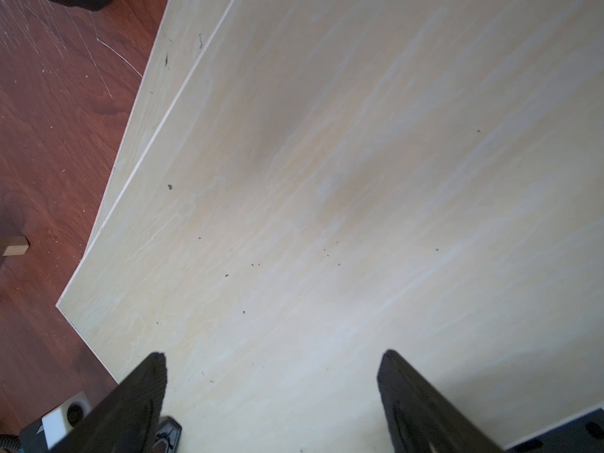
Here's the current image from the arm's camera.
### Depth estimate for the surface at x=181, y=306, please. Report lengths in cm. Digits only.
22.8

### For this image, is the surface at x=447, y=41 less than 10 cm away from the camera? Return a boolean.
false

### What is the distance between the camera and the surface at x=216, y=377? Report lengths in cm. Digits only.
23.9

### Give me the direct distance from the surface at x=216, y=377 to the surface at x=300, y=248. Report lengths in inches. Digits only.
6.0

